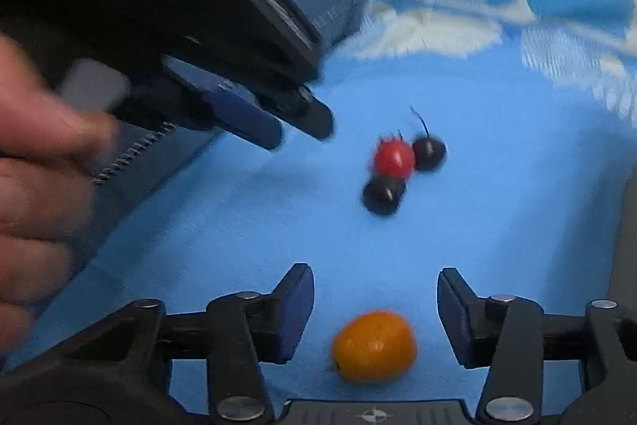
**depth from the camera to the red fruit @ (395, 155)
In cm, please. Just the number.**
31.7

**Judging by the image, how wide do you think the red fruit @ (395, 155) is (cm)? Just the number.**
2.8

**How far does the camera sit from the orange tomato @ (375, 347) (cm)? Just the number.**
19.8

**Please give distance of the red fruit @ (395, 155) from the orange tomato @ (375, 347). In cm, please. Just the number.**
15.1

